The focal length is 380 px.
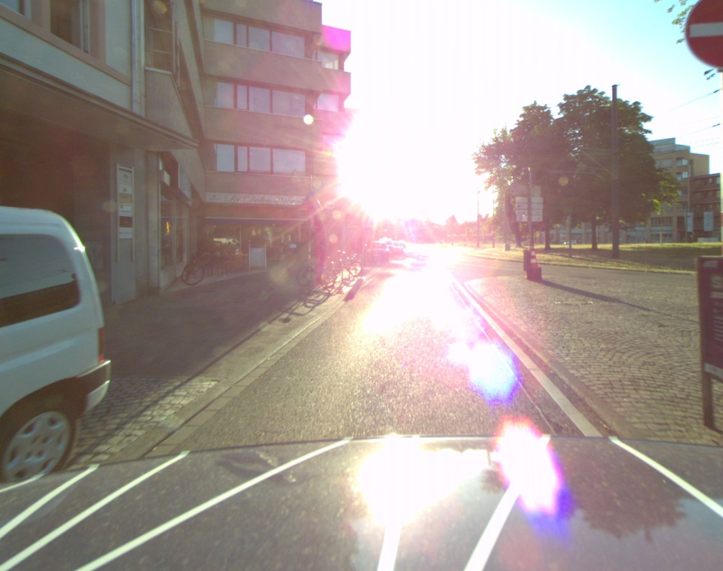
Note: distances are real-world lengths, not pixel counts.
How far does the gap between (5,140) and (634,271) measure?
20.9 meters

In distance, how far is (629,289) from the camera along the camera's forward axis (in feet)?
33.6

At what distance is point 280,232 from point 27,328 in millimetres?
33066

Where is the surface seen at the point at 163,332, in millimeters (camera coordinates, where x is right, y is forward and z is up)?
(-3379, 7523, -788)

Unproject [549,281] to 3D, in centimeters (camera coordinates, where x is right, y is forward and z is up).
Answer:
(667, 1271, 11)

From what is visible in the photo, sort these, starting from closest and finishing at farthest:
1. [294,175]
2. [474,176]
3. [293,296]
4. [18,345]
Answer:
[18,345]
[293,296]
[294,175]
[474,176]

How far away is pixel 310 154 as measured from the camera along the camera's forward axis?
25878mm

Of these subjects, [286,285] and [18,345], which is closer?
[18,345]

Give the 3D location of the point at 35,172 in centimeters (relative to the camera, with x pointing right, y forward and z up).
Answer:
(-706, 945, 256)

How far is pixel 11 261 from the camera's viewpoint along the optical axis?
269 cm

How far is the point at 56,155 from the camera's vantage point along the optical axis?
366 inches

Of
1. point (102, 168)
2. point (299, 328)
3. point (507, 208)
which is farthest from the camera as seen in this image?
point (507, 208)

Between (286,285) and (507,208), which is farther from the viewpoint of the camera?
(507,208)

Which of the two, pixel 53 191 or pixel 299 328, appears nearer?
pixel 299 328

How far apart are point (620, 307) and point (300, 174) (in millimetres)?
22130

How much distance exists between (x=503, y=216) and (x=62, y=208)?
44.9 m

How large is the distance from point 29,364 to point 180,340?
4448 mm

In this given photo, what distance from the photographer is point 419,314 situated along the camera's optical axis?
8504 mm

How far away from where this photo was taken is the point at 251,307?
10.1 m

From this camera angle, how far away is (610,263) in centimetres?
2136

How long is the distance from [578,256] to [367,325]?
23.4m

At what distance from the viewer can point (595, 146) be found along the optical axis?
25642 mm

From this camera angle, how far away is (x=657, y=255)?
70.8 feet
